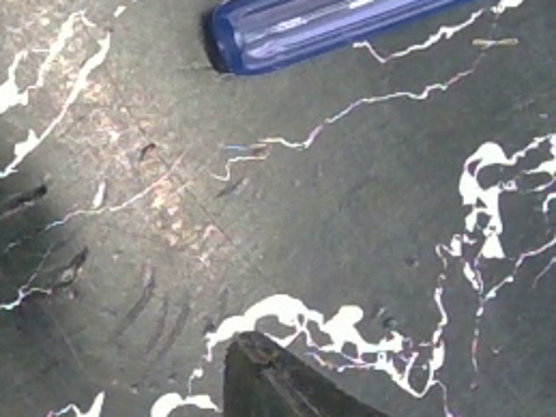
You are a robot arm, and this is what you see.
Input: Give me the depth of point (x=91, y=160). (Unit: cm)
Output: 23.3 centimetres
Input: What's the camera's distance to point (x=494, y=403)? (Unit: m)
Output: 0.278 metres
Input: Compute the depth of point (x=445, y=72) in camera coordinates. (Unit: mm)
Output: 261 millimetres
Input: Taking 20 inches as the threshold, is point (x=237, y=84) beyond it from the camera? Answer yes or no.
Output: no
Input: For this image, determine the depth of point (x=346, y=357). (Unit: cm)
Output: 26.2 centimetres
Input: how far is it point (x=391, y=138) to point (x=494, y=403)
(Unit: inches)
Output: 3.2 inches
